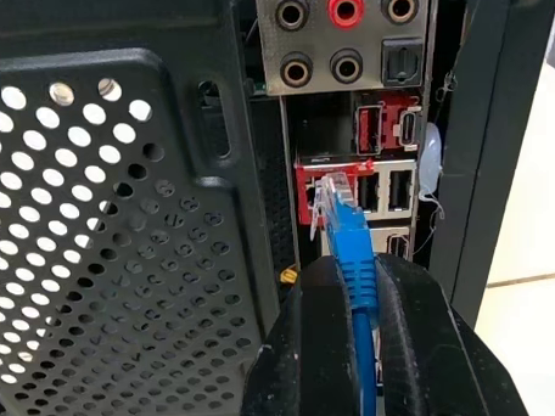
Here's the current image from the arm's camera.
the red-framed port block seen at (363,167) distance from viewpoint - 13 cm
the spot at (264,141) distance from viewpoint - 12 cm
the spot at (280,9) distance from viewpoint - 10 cm
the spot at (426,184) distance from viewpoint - 13 cm
